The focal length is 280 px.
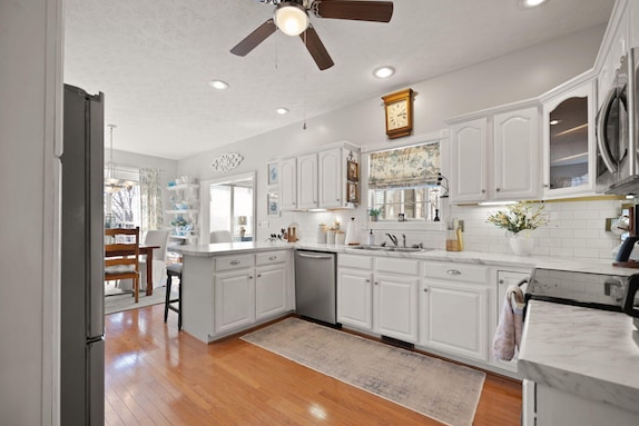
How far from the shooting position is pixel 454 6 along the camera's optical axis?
2.04m

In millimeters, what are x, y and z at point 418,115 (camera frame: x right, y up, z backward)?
(1081, 1062, -3114)

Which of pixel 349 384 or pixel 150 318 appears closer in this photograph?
pixel 349 384

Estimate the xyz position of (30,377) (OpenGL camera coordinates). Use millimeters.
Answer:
(-812, -466, -808)

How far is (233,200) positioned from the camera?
6431mm

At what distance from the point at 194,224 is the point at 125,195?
1.50m

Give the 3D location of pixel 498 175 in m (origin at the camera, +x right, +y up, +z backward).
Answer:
(1.48, 0.31, -2.33)

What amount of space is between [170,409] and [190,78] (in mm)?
3021

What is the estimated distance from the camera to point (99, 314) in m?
1.26

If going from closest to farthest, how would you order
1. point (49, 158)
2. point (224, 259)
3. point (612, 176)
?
point (49, 158) → point (612, 176) → point (224, 259)

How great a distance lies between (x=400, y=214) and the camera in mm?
3252

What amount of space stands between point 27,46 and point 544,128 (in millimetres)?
2843

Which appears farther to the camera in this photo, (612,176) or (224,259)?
(224,259)

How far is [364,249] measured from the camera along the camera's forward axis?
9.44 ft

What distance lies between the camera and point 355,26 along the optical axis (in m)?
2.27

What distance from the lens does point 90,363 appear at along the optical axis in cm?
123

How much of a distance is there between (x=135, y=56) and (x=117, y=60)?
0.21 m

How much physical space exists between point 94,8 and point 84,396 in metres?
2.48

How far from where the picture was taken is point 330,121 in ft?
12.8

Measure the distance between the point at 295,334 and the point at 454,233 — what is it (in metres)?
1.87

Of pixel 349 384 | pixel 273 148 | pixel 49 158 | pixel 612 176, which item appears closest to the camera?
pixel 49 158

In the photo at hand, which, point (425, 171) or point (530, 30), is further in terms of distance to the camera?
point (425, 171)

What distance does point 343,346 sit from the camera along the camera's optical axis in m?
2.57
